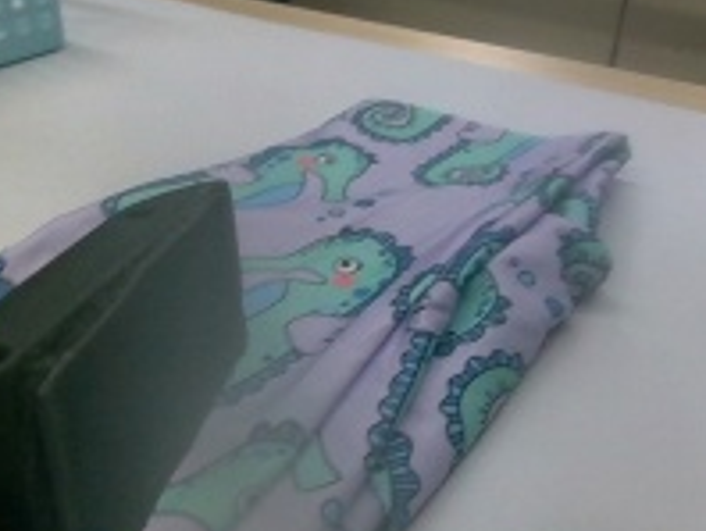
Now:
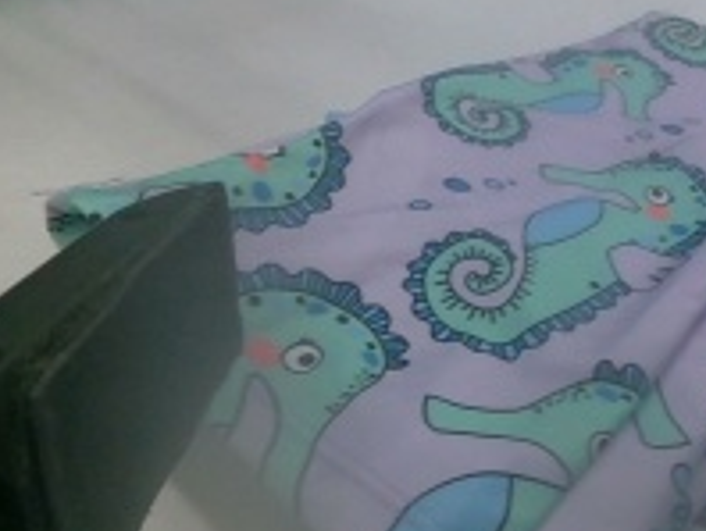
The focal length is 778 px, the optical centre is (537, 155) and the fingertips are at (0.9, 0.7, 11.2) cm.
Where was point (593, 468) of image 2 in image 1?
[243, 523]
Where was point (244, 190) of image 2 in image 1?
out of view
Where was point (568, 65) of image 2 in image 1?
[272, 162]
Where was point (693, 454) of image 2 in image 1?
[346, 488]
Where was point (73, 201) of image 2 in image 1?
out of view
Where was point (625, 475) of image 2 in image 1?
[277, 522]
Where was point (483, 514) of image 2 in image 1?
out of view
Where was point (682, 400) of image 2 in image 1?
[341, 443]
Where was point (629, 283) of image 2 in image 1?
[302, 349]
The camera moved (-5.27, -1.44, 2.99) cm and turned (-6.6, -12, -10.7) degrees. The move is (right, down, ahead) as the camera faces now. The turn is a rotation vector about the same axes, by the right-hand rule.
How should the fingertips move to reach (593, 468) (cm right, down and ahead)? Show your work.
In image 1: (243, 523)
Lens distortion: small
Corrected for the turn = (243, 523) rotated by (6.6, 12, 10.7) degrees = (377, 361)
Disparity in x = 377 − 593 = -216 px
Pixels from centre = 377 − 537 = -160 px
Depth = (focal length × move right − pixels from centre × move ahead) ÷ disparity = (778 × (-5.27) − (-160) × 2.99) ÷ (-216) = (-4100.06 − (-478.4)) ÷ (-216) = -3621.66 ÷ (-216) = 16.8 cm
Right of the camera = (x − centre x) × depth ÷ focal length = (593 − 537) × 16.8 ÷ 778 = 1.2 cm
Down from the camera = (y − centre y) × depth ÷ focal length = (468 − 155) × 16.8 ÷ 778 = 6.8 cm
Offset = (right, down, depth) − fingertips = (1.2, 6.8, 16.8) − (0.9, 0.7, 11.2) = (0.3, 6.1, 5.6) cm
Between the fingers? no
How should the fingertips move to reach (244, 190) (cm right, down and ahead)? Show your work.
In image 1: out of view, so can't triangulate
Depth ≈ 20.9 cm
Right of the camera = (x − centre x) × depth ÷ focal length = (244 − 537) × 20.9 ÷ 778 = -7.9 cm
Down from the camera = (y − centre y) × depth ÷ focal length = (190 − 155) × 20.9 ÷ 778 = 0.9 cm
Offset = (right, down, depth) − fingertips = (-7.9, 0.9, 20.9) − (0.9, 0.7, 11.2) = (-8.8, 0.2, 9.7) cm
Between the fingers? no
